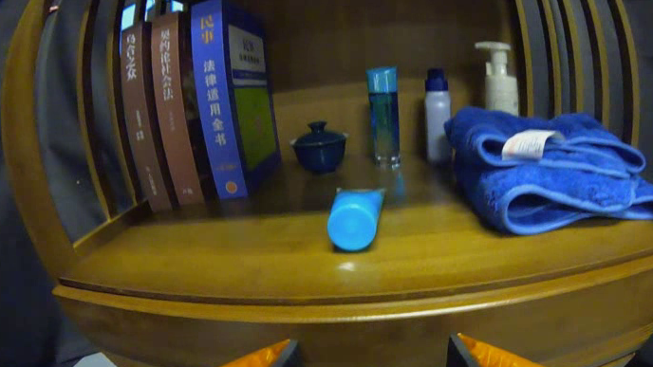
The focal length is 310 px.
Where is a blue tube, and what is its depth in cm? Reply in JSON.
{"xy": [355, 217], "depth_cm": 18.4}
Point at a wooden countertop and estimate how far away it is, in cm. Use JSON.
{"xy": [251, 255], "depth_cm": 19.9}
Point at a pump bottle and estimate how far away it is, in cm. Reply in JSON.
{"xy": [498, 78], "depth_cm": 33.2}
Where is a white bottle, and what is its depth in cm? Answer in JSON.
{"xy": [437, 115], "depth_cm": 35.0}
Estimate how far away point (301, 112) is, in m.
0.44
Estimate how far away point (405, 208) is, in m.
0.26
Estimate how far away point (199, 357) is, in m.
0.15
